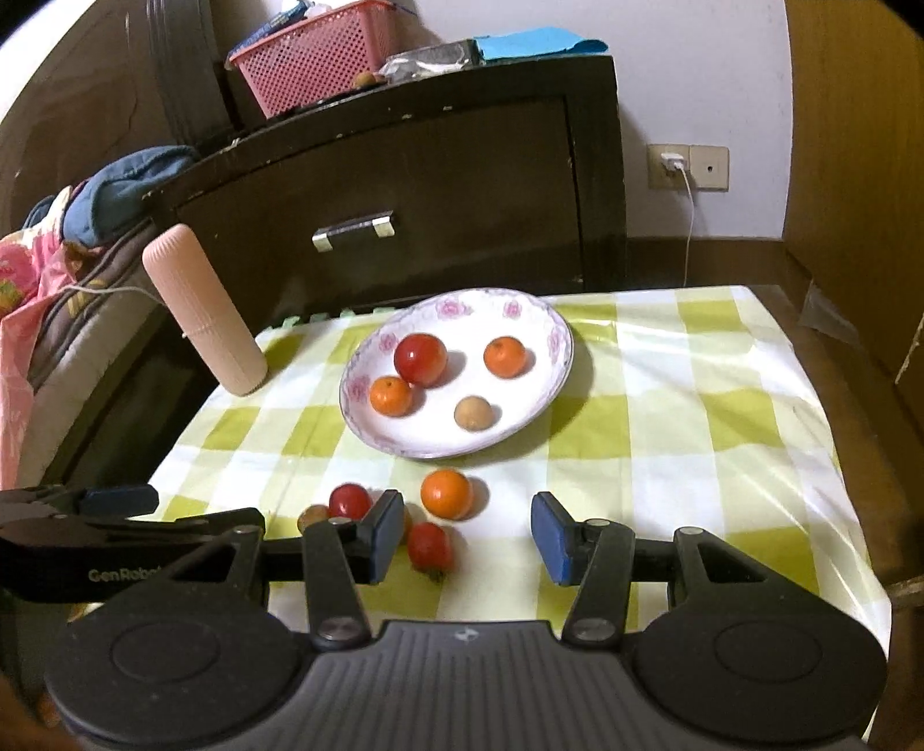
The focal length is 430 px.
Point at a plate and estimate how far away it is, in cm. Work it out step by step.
Position in the image: (537, 328)
Opposite edges: (343, 416), (570, 331)
Apparent span = sqrt((570 - 343)^2 + (416 - 331)^2) = 242 px
Actual span ≈ 18.2 cm
Depth = focal length * actual span / apparent span = 430 * 18.2 / 242 = 32.3 cm
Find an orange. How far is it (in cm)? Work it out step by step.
Position in the image: (446, 492)
Opposite edges: (421, 486), (473, 502)
Apparent span = sqrt((473 - 421)^2 + (502 - 486)^2) = 54 px
Actual span ≈ 3.4 cm
Depth = focal length * actual span / apparent span = 430 * 3.4 / 54 = 27.1 cm
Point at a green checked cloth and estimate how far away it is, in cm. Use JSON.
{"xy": [663, 416], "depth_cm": 27.8}
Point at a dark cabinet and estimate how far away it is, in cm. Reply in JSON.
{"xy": [403, 189], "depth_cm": 38.7}
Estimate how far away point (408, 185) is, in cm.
38.3
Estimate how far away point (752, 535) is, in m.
0.202
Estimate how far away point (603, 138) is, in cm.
32.5
